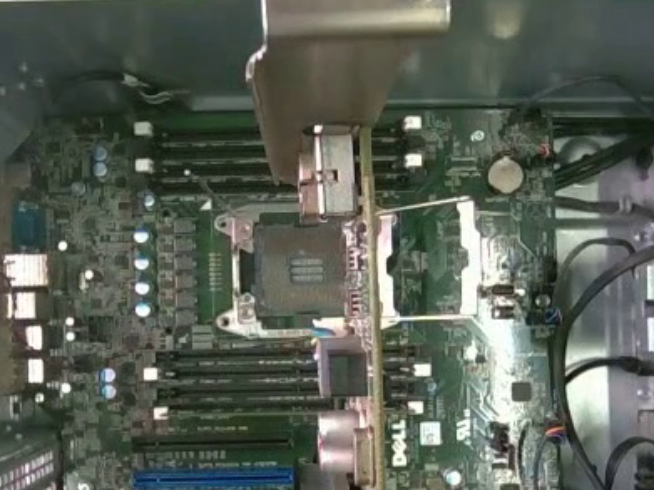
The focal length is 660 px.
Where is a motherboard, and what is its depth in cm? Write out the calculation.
Pixel: (196, 291)
Edge pixels: (42, 357), (546, 357)
Apparent size = 546 - 42 = 504 px
Real size: about 28.1 cm
Depth = focal length * real size / apparent size = 660 * 28.1 / 504 = 36.8 cm
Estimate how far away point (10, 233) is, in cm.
35.5
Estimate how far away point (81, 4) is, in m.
0.229
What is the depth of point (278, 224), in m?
0.368
